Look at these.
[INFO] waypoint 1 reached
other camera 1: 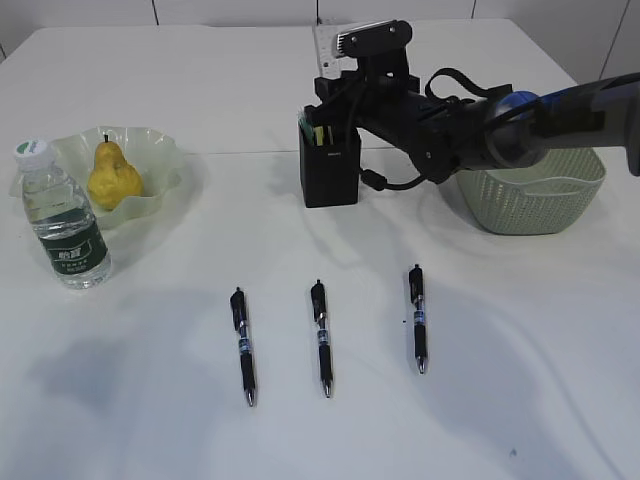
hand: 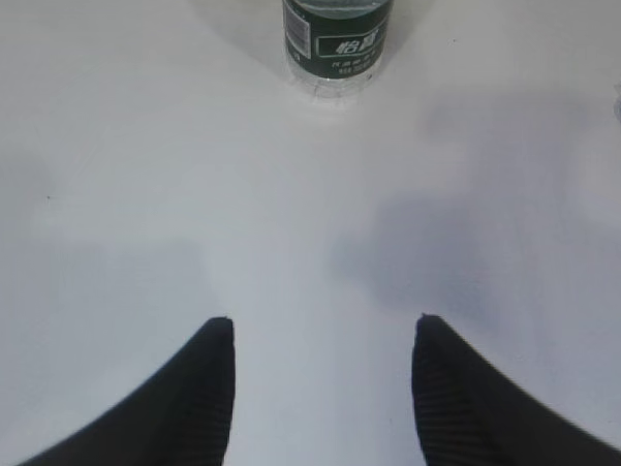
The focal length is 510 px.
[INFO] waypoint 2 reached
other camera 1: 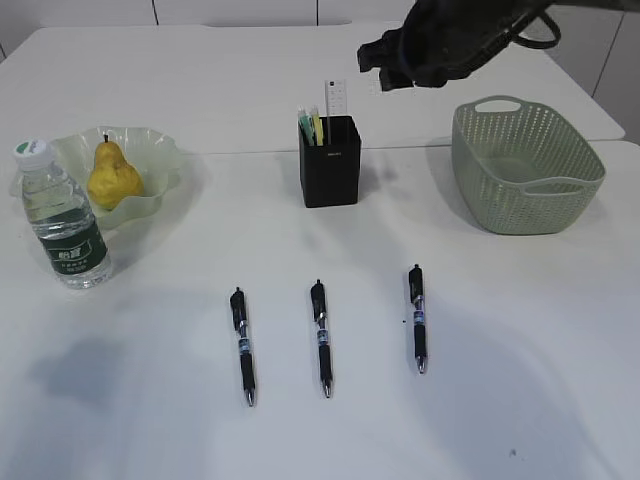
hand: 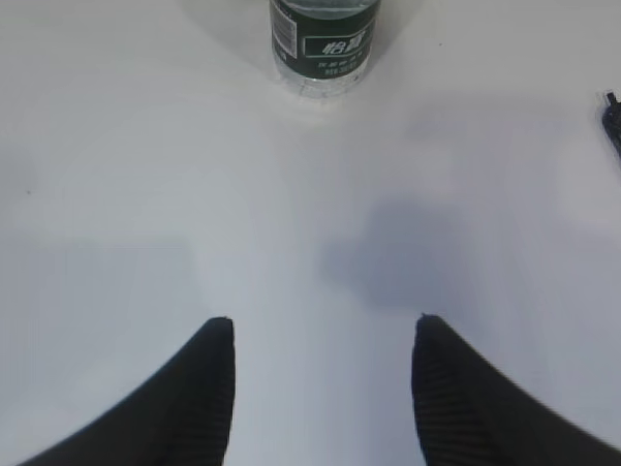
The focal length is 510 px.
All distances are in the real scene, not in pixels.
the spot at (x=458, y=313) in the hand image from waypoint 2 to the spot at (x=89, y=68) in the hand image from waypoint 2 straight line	0.274 m
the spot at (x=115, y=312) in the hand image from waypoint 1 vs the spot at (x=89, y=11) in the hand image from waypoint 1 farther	the spot at (x=89, y=11) in the hand image from waypoint 1
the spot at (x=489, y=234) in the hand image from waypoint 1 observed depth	0.301 m
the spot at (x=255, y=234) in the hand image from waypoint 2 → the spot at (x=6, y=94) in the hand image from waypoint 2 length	0.181 m
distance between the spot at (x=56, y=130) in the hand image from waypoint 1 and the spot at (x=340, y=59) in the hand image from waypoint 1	0.183 m
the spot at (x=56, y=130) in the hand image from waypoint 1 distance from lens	0.320 m
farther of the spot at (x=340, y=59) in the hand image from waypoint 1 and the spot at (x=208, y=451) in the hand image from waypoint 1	the spot at (x=340, y=59) in the hand image from waypoint 1
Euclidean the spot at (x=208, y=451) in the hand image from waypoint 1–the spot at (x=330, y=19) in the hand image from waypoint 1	0.211 m
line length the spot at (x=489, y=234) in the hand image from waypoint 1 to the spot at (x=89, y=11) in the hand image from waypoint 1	0.298 m
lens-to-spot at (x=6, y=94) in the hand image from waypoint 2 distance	0.320 m
